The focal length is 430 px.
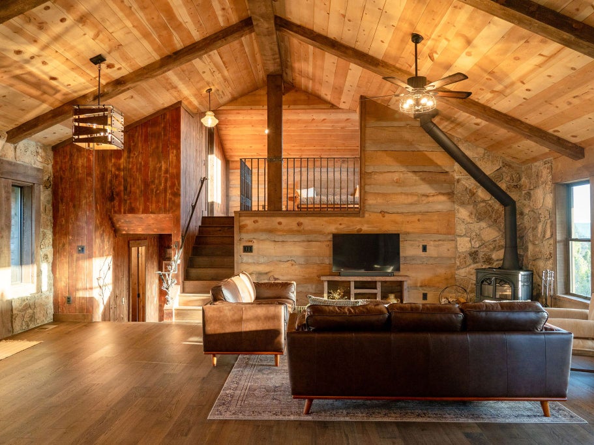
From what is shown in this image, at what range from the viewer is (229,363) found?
4.51 meters

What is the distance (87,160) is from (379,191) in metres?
4.86

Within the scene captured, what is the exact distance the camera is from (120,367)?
4.38 metres

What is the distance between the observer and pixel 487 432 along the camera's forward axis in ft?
9.71

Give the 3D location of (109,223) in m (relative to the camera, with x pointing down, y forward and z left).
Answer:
(0.02, 7.28, 3.22)

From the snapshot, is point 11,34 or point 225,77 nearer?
point 11,34

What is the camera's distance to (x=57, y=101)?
5395 mm

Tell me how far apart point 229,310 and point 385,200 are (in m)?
3.99

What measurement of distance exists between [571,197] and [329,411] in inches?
191

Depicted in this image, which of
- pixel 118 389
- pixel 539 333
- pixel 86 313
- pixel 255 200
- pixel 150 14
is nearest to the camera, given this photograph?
pixel 539 333

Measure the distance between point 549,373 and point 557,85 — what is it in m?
2.92

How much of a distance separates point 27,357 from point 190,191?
13.0 ft

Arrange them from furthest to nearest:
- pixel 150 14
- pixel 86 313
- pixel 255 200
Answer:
pixel 255 200 → pixel 86 313 → pixel 150 14

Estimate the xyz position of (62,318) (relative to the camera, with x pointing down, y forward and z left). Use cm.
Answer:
(152, 674, 372)

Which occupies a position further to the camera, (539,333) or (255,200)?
(255,200)

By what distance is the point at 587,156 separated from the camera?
5296 millimetres

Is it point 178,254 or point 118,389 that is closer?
point 118,389

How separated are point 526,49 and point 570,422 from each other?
324 cm

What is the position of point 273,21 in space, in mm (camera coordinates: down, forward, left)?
(-2561, 5426, 299)

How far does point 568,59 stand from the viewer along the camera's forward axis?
156 inches

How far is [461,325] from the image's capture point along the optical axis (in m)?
3.26

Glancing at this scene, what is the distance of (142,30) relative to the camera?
193 inches

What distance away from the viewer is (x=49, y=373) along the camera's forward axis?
4226 millimetres
